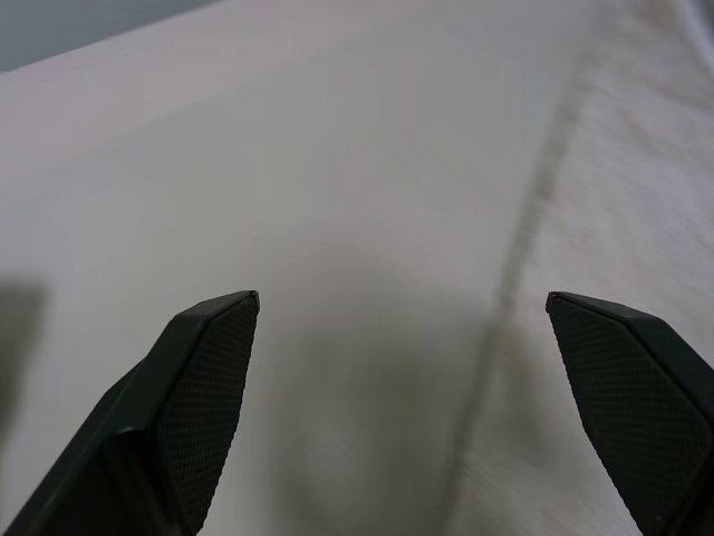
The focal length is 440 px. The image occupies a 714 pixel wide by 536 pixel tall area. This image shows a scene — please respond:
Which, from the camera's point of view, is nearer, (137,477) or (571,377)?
(137,477)

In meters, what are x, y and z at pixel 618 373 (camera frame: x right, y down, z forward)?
(0.045, 0.018, 0.075)

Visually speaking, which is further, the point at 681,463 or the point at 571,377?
the point at 571,377

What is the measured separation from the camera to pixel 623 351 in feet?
0.24

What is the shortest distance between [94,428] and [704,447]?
81 mm

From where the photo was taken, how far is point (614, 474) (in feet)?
0.25

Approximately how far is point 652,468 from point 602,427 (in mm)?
13

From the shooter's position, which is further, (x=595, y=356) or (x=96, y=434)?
(x=595, y=356)

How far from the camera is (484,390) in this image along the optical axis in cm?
14.8

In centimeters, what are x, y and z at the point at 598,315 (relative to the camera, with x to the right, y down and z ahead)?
(4.5, 0.9, 8.2)

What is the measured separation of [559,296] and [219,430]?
0.254 ft

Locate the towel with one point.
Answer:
(635, 189)

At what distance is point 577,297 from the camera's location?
9.6cm

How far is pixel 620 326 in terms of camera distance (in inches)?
2.95

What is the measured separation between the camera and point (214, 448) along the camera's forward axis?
0.07 meters

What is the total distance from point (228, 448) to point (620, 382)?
0.07 m

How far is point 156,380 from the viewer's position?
0.206ft

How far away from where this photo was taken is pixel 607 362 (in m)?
0.08
